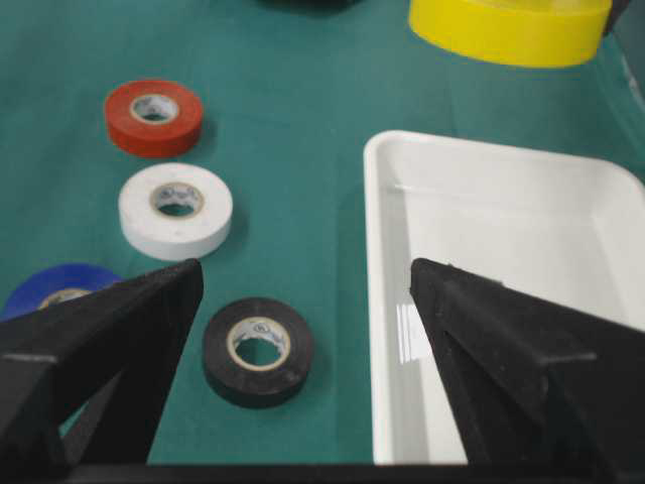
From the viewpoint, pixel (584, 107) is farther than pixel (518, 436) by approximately 52 cm.
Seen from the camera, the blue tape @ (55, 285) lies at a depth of 38 cm.
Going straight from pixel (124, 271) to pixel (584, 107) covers 47 cm.
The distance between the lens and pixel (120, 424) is 12 cm.
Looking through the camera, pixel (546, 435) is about 9 cm away.
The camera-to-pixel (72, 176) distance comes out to 46 cm.
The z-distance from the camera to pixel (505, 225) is 51 cm.
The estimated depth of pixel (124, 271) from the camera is 42 cm.
